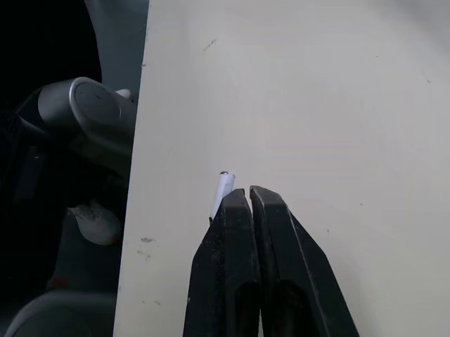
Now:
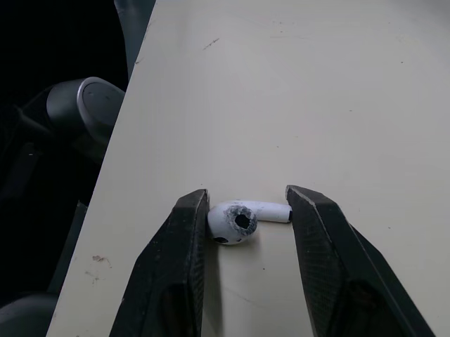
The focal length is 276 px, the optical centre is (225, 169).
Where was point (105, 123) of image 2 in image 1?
[99, 123]
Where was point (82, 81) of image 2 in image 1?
[72, 82]
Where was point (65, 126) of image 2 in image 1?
[59, 127]
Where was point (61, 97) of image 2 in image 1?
[53, 99]
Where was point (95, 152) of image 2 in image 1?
[91, 151]
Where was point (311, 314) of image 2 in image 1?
on the gripper
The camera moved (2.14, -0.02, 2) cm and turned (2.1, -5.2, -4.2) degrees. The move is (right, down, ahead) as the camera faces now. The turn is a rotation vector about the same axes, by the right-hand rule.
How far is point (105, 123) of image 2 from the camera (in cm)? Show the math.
Same point in image 1: (99, 123)
Lens distortion: small
Corrected for the turn = (99, 123) rotated by (-2.1, 5.2, 4.2) degrees = (132, 127)
Shift in x = 132 - 105 = 27 px
Pixels from centre = 132 - 225 = -93 px
Depth = (focal length × move right - pixels from centre × move ahead) / shift = (276 × 2.14 - (-93) × 2) / 27 = (590.64 - (-186)) / 27 = 776.64 / 27 = 28.8 cm
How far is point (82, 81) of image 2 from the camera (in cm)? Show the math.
Same point in image 1: (72, 82)
Lens distortion: small
Corrected for the turn = (72, 82) rotated by (-2.1, 5.2, 4.2) degrees = (111, 87)
Shift in x = 111 - 82 = 29 px
Pixels from centre = 111 - 225 = -114 px
Depth = (focal length × move right - pixels from centre × move ahead) / shift = (276 × 2.14 - (-114) × 2) / 29 = (590.64 - (-228)) / 29 = 818.64 / 29 = 28.2 cm
